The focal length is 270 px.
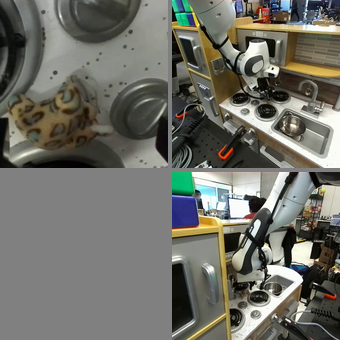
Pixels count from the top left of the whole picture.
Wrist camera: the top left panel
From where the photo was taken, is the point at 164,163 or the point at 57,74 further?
the point at 164,163

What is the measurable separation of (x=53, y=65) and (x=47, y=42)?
0.016 m

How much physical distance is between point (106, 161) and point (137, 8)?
4.69 inches

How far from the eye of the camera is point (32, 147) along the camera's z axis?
0.662 ft

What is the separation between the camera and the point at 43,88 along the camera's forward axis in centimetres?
18.6

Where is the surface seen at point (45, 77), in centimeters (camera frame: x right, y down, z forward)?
(-2.6, -0.5, 18.3)

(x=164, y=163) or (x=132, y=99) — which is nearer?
(x=132, y=99)

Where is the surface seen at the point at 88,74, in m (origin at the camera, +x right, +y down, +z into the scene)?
(0.003, -0.006, 0.189)

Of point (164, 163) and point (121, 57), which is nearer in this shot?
point (121, 57)

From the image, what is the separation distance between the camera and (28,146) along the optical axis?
20.2 centimetres

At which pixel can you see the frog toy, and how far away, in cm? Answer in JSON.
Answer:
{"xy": [56, 119], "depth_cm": 15.5}

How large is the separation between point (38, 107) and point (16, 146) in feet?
0.194

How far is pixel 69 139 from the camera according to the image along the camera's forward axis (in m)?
0.171

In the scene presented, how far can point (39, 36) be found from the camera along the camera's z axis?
0.164 m

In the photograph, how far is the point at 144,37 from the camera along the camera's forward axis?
7.31 inches

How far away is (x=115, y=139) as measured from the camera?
0.723 ft

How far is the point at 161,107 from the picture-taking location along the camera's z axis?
8.20 inches
